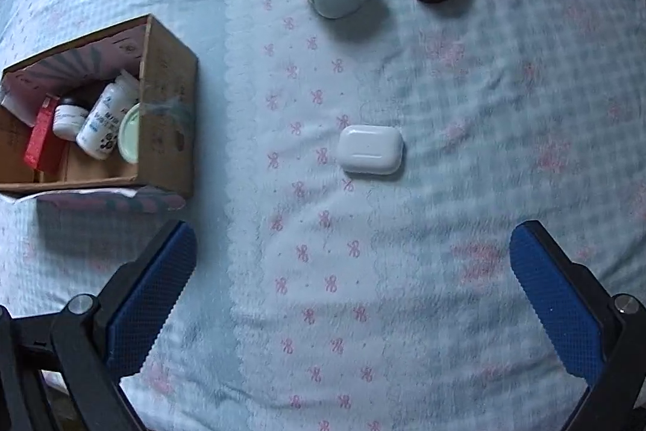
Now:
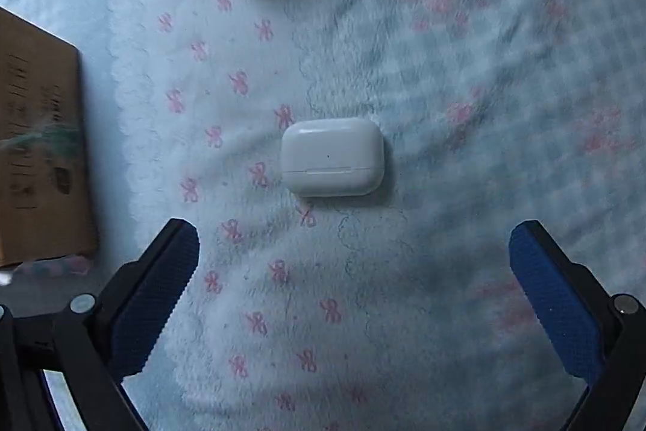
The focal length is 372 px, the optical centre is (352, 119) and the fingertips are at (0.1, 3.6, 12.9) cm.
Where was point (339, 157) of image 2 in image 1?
[374, 149]
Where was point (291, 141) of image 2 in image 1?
[346, 136]
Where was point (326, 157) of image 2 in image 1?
[367, 147]
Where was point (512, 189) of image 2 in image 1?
[482, 183]
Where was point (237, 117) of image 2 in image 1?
[313, 118]
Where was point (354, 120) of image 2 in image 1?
[386, 128]
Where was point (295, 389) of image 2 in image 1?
[318, 305]
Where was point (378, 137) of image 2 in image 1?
[400, 141]
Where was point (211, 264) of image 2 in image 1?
[279, 210]
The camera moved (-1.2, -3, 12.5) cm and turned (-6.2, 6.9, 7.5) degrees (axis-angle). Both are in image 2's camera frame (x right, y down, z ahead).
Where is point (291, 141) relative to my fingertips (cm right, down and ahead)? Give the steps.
Same point in image 1: (346, 136)
Lens distortion: small
Corrected for the turn = (346, 136) rotated by (6.2, -6.9, -7.5) degrees = (301, 99)
Disparity in y = 99 − 141 = -42 px
Pixels from centre = 99 − 119 = -20 px
Depth = (focal length × move down − pixels from centre × move ahead) / disparity = (372 × (-3) − (-20) × 12.5) / (-42) = (-1116 − (-250)) / (-42) = -866 / (-42) = 20.6 cm
Right of the camera = (x − centre x) × depth / focal length = (291 − 352) × 20.6 / 372 = -3.4 cm
Down from the camera = (y − centre y) × depth / focal length = (141 − 119) × 20.6 / 372 = 1.2 cm
Offset = (right, down, depth) − fingertips = (-3.4, 1.2, 20.6) − (0.1, 3.6, 12.9) = (-3.5, -2.4, 7.7) cm
Between the fingers? no
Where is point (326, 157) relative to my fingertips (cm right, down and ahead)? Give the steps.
Same point in image 1: (367, 147)
Lens distortion: small
Corrected for the turn = (367, 147) rotated by (6.2, -6.9, -7.5) degrees = (323, 108)
Disparity in y = 108 − 157 = -49 px
Pixels from centre = 108 − 119 = -11 px
Depth = (focal length × move down − pixels from centre × move ahead) / disparity = (372 × (-3) − (-11) × 12.5) / (-49) = (-1116 − (-137.5)) / (-49) = -978.5 / (-49) = 20.0 cm
Right of the camera = (x − centre x) × depth / focal length = (326 − 352) × 20.0 / 372 = -1.4 cm
Down from the camera = (y − centre y) × depth / focal length = (157 − 119) × 20.0 / 372 = 2.0 cm
Offset = (right, down, depth) − fingertips = (-1.4, 2.0, 20.0) − (0.1, 3.6, 12.9) = (-1.5, -1.6, 7.1) cm
Between the fingers? no
